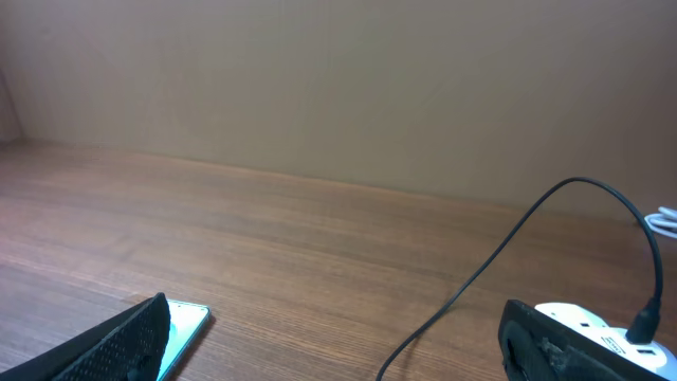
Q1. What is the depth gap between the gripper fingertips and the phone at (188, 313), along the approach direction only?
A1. 17.9 cm

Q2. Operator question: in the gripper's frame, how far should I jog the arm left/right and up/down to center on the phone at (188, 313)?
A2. left 14.3 cm and down 17.6 cm

